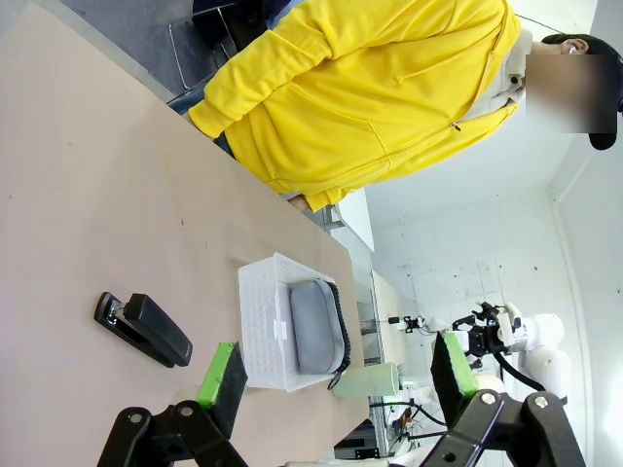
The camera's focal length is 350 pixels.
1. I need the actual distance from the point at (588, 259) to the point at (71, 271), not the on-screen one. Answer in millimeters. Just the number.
3526
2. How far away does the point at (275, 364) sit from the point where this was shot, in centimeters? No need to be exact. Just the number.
49
